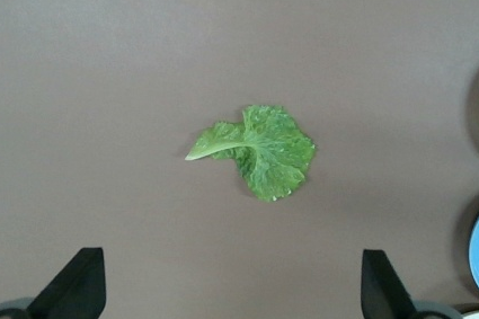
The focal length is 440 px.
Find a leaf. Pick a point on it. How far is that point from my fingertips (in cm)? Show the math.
Where the fingertips would meet: at (233, 275), depth ≈ 16.4 cm
Leaf: at (273, 152), depth ≈ 59.7 cm
Forward = object depth - fingertip depth = 59.7 - 16.4 = 43.3 cm
Right of the fingertips ≈ 2.8 cm
Down from the fingertips ≈ -0.4 cm
Total distance = √(forward² + right² + down²) = √(43.3² + 2.8² + (-0.4)²) = 43.4 cm
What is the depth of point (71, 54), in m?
0.594
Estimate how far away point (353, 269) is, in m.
0.635
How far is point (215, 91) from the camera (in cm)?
60.4
